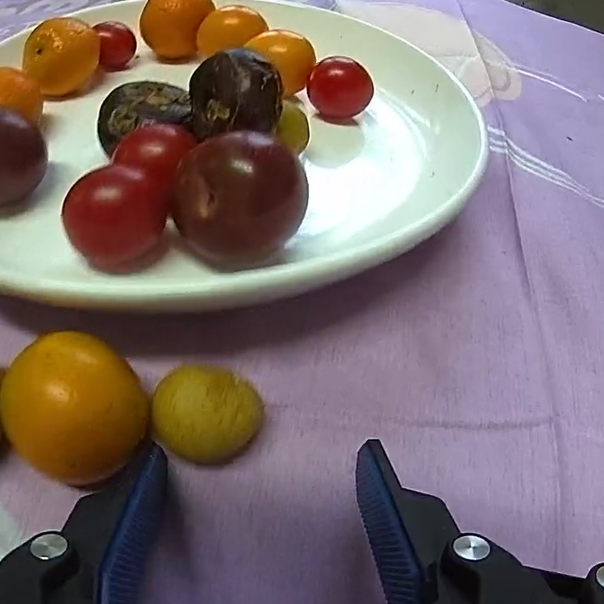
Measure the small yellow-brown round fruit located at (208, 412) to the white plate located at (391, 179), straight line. ~12.5 cm
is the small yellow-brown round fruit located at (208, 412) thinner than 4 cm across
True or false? true
